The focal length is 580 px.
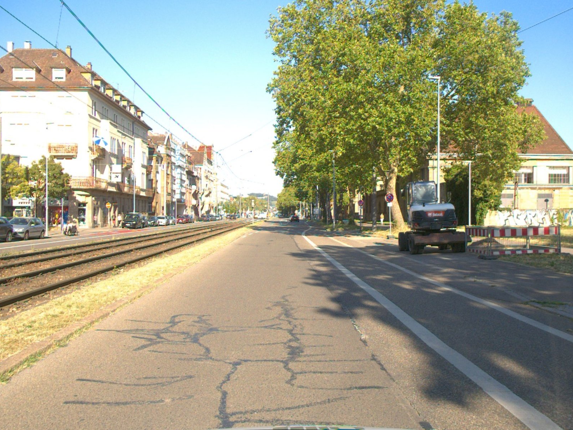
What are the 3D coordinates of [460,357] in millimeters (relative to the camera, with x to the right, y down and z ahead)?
(1957, 1527, 6524)

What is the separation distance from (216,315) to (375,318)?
2.41m

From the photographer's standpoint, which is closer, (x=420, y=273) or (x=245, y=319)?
(x=245, y=319)

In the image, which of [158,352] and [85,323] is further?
[85,323]

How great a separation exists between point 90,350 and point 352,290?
6.59m

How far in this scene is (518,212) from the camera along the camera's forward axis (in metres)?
53.5

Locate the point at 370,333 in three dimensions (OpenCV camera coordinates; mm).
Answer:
(1122, 1498, 7688)

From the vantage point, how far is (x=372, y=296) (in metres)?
11.2

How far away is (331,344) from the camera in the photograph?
22.9ft

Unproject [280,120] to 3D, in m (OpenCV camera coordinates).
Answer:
(-0.49, -6.79, 43.68)

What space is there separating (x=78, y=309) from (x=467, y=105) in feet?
114

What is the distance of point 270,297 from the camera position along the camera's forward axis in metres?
10.8

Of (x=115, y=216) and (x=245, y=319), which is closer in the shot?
(x=245, y=319)

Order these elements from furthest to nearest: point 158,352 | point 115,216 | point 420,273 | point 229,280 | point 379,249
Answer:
point 115,216, point 379,249, point 420,273, point 229,280, point 158,352

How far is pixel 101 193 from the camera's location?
238 feet

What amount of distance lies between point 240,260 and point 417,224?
8219 mm

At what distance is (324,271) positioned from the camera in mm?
16247

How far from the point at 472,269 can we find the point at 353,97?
63.3 ft

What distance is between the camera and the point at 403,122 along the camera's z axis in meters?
33.7

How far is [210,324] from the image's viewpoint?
8087 millimetres

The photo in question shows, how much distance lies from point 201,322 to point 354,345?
236 centimetres

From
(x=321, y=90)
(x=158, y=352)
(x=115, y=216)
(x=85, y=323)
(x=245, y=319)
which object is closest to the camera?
(x=158, y=352)

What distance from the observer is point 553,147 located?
7190 cm
